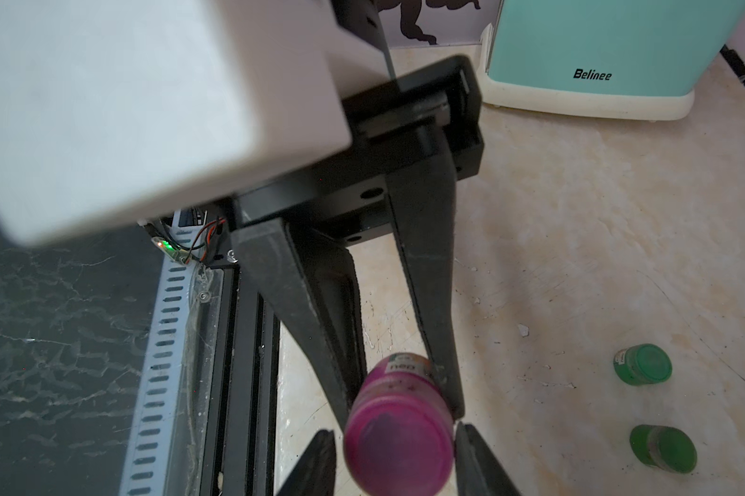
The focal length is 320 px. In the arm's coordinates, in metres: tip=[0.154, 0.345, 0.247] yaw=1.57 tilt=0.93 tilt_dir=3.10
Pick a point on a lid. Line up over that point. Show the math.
Lid: pixel (399, 456)
Where the gripper would land: (394, 444)
Error right in the picture ≈ 0.002 m
Error up in the picture ≈ -0.003 m
Picture right, in the arm's axes = (cos(yaw), sin(yaw)) = (cos(1.57), sin(1.57)) = (0.001, 1.000)
Picture up, in the arm's axes = (-sin(yaw), cos(yaw)) = (-1.000, 0.001)
Move = error right · picture right + error up · picture up = 0.002 · (0.001, 1.000) + (-0.003) · (-1.000, 0.001) = (0.003, 0.002) m
New position = tip + move = (0.154, 0.345) + (0.003, 0.002) = (0.157, 0.347) m
Length of the move = √(0.003² + 0.002²) = 0.004 m
Lined up to begin with (within 0.02 m)? 0.004 < 0.02, so yes
